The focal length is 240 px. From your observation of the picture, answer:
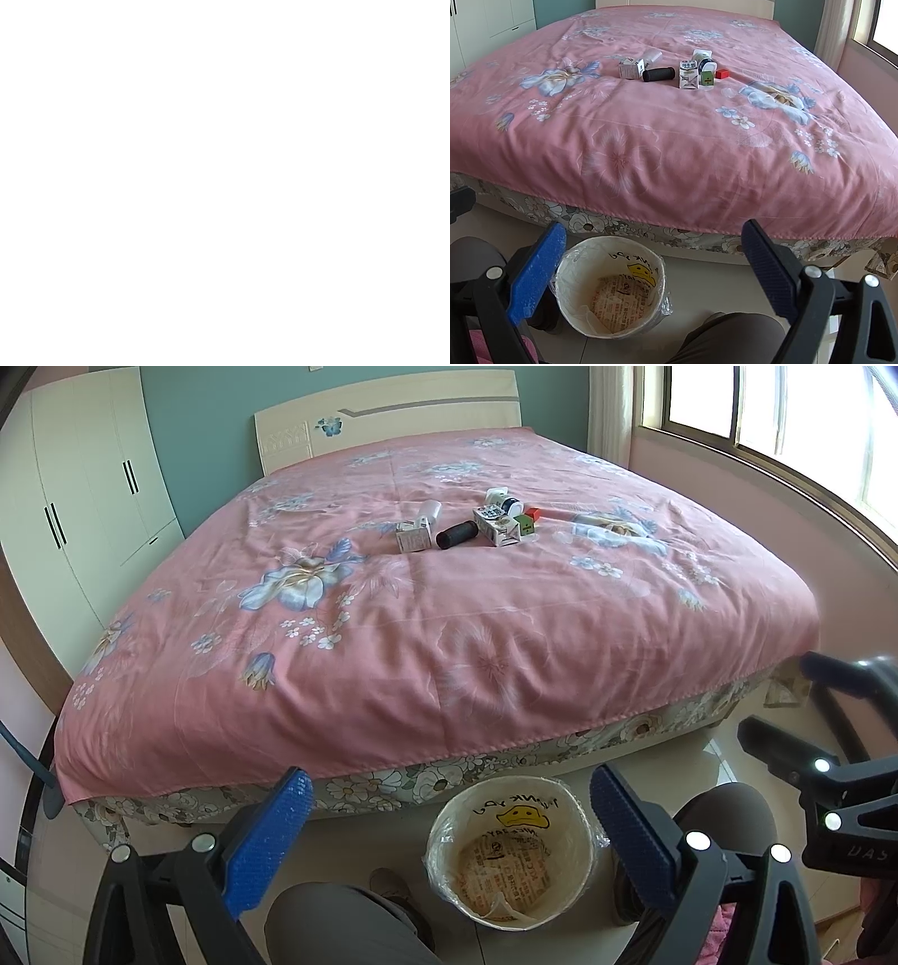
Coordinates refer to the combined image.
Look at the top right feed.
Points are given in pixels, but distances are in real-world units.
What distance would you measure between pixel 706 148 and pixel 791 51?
100.4 cm

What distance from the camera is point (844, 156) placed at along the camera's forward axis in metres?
0.403

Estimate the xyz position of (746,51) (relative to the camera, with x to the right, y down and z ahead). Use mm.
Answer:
(315, -534, 848)

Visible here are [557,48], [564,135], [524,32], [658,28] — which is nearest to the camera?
[564,135]

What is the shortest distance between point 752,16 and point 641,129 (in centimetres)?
211.8

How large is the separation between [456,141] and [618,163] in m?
0.445

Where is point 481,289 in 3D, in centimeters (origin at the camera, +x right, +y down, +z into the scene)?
(-6.7, 4.1, 5.7)

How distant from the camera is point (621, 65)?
54.8 cm

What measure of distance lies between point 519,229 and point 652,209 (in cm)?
70.9

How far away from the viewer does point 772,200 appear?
392 mm

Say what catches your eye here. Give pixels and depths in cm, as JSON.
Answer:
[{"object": "cylinder", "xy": [657, 75], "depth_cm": 55.5}]

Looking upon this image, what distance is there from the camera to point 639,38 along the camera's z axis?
87.4 cm

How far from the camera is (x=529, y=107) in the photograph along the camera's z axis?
17.54 inches

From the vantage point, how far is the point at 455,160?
42.9 centimetres

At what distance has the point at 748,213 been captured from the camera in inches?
16.10

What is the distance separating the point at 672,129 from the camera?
41.7 cm

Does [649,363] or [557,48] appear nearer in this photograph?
[649,363]

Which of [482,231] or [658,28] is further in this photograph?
[658,28]
